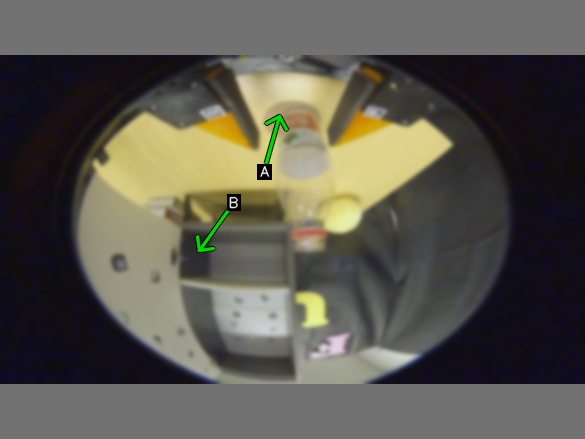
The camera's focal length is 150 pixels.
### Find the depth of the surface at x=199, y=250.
50.2 centimeters

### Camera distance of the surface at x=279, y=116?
19.4 centimeters

